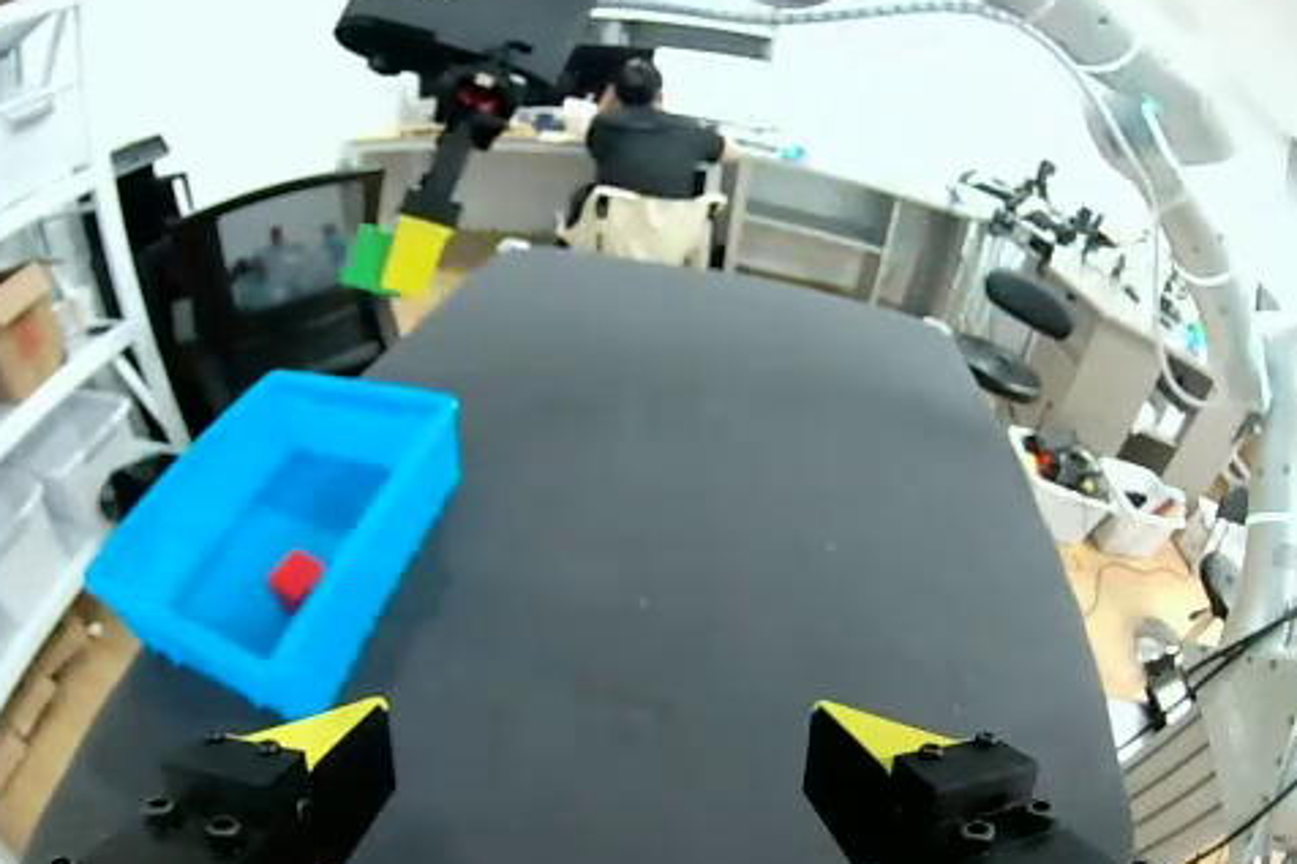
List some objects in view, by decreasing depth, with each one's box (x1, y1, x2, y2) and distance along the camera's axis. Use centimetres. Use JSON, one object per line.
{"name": "beige chair", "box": [559, 185, 728, 270], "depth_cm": 168.3}
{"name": "white storage bin", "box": [1008, 425, 1112, 545], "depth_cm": 130.8}
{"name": "black stool", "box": [956, 270, 1074, 406], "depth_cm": 120.8}
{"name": "blue plastic bin", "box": [87, 371, 460, 720], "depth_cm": 41.5}
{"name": "red cube", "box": [267, 551, 324, 613], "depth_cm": 30.2}

